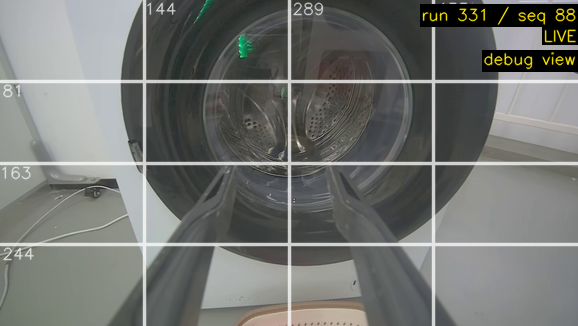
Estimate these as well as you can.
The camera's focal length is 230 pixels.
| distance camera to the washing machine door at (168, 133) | 31.4 cm |
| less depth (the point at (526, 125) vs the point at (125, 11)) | the point at (125, 11) |
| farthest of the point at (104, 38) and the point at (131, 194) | the point at (131, 194) |
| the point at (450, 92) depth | 29.0 cm |
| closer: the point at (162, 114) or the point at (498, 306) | the point at (162, 114) |
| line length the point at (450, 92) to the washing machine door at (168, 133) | 38.3 cm |
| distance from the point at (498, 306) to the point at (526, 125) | 148.5 cm |
